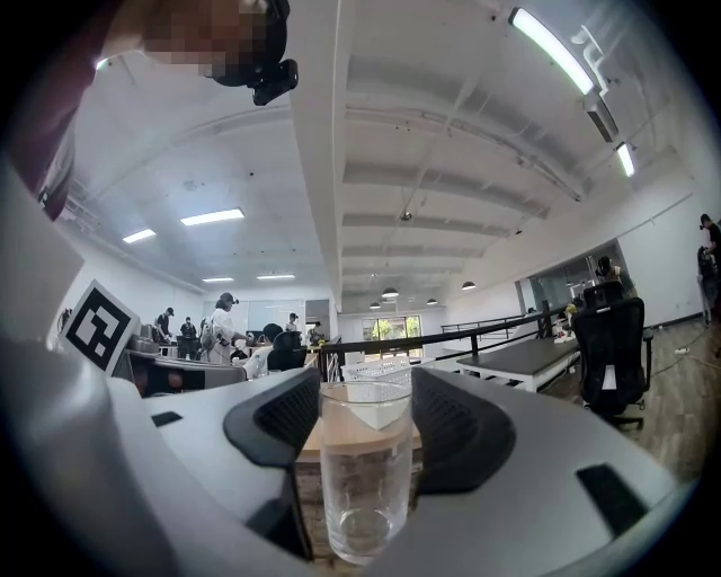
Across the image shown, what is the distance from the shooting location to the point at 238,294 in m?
5.543

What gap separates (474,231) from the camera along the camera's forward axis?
4461 millimetres

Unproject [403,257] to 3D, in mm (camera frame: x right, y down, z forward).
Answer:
(1338, -1048, 5939)

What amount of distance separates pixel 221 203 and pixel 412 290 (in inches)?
266.39

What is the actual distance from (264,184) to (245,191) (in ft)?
1.472

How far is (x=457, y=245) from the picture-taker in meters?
5.580

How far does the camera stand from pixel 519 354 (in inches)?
46.21

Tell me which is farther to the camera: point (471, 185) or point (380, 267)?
point (380, 267)

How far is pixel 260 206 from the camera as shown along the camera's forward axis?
3.113 m

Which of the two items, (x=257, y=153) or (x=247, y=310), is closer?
(x=257, y=153)

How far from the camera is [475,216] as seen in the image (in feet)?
13.308

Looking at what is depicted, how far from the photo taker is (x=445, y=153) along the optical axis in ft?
7.256

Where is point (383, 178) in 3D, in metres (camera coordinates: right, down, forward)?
(0.303, -1.881, 2.673)

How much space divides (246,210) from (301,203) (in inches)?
50.23

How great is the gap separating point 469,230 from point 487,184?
6.043 feet

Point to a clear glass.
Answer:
(365, 472)

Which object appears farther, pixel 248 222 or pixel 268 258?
pixel 268 258

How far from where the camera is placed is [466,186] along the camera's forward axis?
9.552ft
